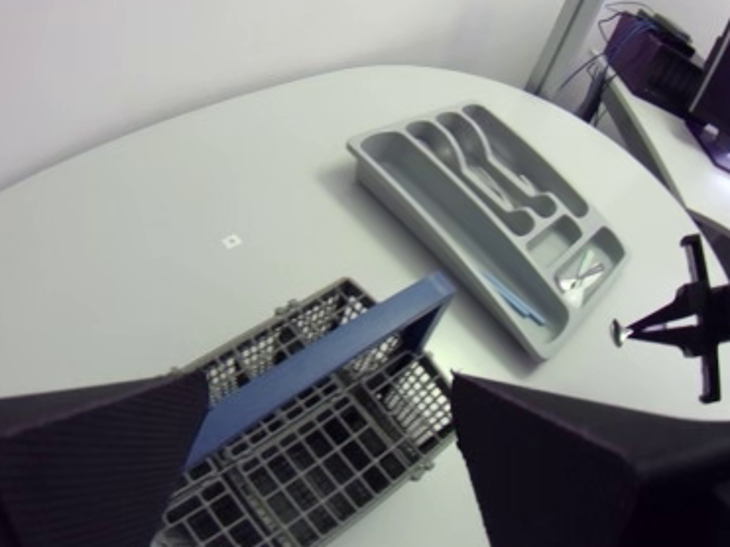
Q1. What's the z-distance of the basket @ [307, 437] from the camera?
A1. Its depth is about 274 mm.

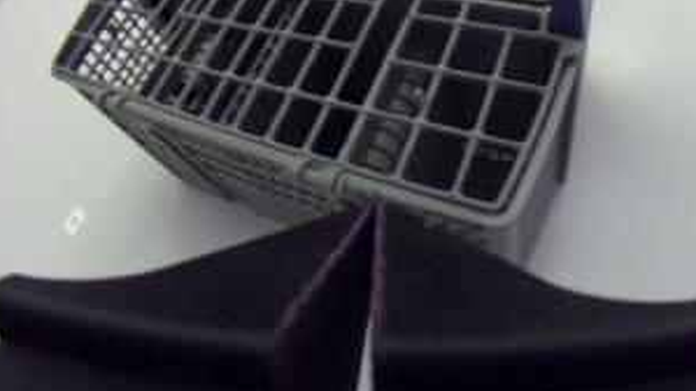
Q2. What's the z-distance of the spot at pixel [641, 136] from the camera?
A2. Its depth is about 248 mm.

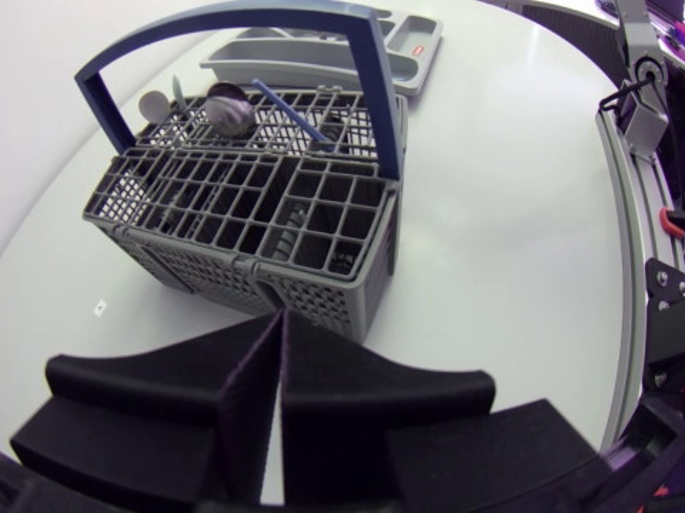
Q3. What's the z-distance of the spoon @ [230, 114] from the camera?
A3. Its depth is about 182 mm.

